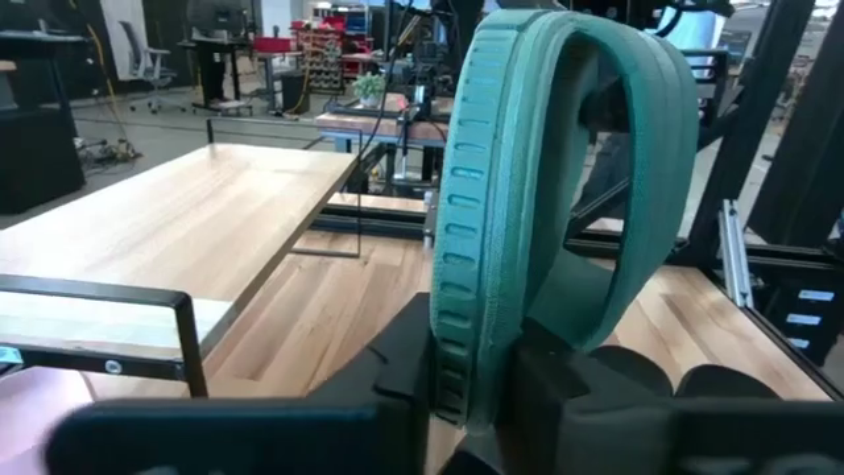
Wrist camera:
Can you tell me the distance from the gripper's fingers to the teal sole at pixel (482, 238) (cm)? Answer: 3.5 cm in a straight line.
